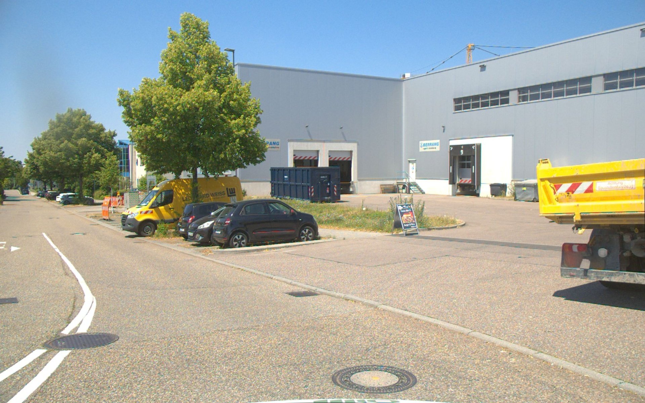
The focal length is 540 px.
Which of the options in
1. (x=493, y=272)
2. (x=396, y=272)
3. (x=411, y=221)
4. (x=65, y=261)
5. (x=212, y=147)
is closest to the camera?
(x=493, y=272)

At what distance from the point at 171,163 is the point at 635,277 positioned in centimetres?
1983

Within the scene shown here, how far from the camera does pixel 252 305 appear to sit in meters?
8.48

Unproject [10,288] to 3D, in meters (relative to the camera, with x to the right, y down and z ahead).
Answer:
(-5.95, 1.62, 10.18)

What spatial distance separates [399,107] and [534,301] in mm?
50151

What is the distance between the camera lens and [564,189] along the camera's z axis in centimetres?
731

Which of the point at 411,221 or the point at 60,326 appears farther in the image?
the point at 411,221

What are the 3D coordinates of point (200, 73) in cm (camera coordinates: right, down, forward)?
(-542, -504, 2305)

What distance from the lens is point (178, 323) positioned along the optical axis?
278 inches

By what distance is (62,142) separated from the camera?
2608 inches

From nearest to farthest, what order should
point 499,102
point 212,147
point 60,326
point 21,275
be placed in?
1. point 60,326
2. point 21,275
3. point 212,147
4. point 499,102

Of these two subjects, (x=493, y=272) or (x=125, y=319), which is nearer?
(x=125, y=319)

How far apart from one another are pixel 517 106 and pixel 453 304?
39540 mm

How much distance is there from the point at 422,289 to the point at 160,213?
752 inches

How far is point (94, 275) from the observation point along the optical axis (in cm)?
1216

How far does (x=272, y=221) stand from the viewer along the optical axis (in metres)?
18.1

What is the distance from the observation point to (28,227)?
109 ft

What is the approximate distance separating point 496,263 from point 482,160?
37395 mm

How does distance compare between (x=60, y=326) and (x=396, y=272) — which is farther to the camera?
(x=396, y=272)

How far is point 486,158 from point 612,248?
135 ft

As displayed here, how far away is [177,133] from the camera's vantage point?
22.3 metres

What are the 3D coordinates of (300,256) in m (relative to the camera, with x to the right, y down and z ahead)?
(-0.76, 1.53, 15.06)

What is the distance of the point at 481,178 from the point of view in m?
47.6
